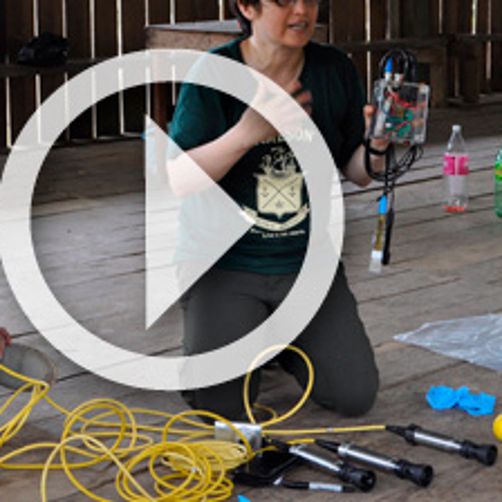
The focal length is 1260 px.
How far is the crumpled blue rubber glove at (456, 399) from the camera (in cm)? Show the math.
Opposite edges: (425, 394), (495, 406)
True size ≈ 16.1 cm
Apparent size = √((495 - 425)² + (406 - 394)²) = 71 px
Depth = focal length · true size / apparent size = 1260 · 16.1 / 71 = 285.7 cm
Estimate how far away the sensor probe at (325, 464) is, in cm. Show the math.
Opposite edges: (272, 440), (373, 488)
True size ≈ 21.4 cm
Apparent size = √((373 - 272)² + (488 - 440)²) = 112 px
Depth = focal length · true size / apparent size = 1260 · 21.4 / 112 = 240.8 cm
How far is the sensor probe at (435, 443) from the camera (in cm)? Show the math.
Opposite edges: (385, 429), (497, 456)
True size ≈ 23.5 cm
Apparent size = √((497 - 385)² + (456 - 429)²) = 115 px
Depth = focal length · true size / apparent size = 1260 · 23.5 / 115 = 257.5 cm
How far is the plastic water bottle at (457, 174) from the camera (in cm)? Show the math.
Opposite edges: (455, 124), (455, 212)
True size ≈ 36.8 cm
Apparent size = 212 - 124 = 88 px
Depth = focal length · true size / apparent size = 1260 · 36.8 / 88 = 526.9 cm
